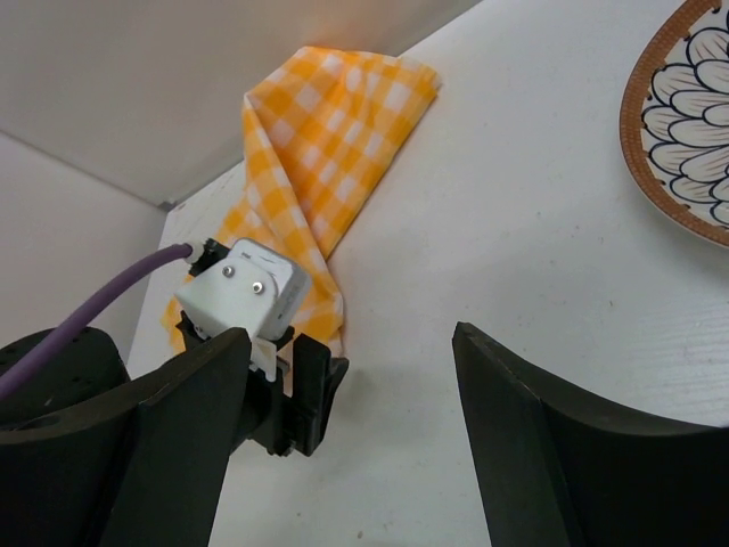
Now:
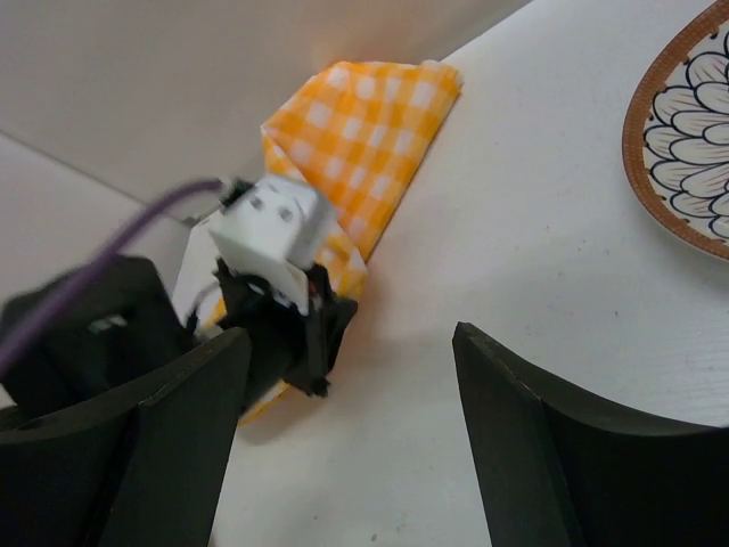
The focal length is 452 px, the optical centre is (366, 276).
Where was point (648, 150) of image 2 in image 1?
[646, 132]
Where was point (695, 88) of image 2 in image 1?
[695, 66]
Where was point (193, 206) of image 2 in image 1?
[168, 190]
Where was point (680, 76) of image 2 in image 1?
[680, 53]
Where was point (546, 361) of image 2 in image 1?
[538, 353]
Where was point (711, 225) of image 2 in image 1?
[712, 210]
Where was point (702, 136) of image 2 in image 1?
[702, 117]
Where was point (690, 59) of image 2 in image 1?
[691, 35]
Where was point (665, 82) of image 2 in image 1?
[665, 59]
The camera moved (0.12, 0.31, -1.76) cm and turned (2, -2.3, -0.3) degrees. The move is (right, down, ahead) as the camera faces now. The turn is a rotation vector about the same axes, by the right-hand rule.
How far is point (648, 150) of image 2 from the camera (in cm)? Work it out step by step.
Same point in image 1: (646, 132)
Lens distortion: small
Without the rotation = (646, 132) rotated by (-2, 2.3, 0.3) degrees = (669, 147)
Parallax in x = 669 - 648 = 21 px
Pixels from centre = 669 - 366 = 303 px
Depth = (focal length * move right - pixels from centre * move ahead) / parallax = (452 * 0.12 - 303 * (-1.76)) / 21 = (54.24 - (-533.28)) / 21 = 587.52 / 21 = 28.0 cm
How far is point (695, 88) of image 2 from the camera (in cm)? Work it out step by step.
Same point in image 1: (695, 66)
Lens distortion: small
Without the rotation = (695, 66) rotated by (-2, 2.3, 0.3) degrees = (719, 81)
Parallax in x = 719 - 695 = 24 px
Pixels from centre = 719 - 366 = 353 px
Depth = (focal length * move right - pixels from centre * move ahead) / parallax = (452 * 0.12 - 353 * (-1.76)) / 24 = (54.24 - (-621.28)) / 24 = 675.52 / 24 = 28.1 cm
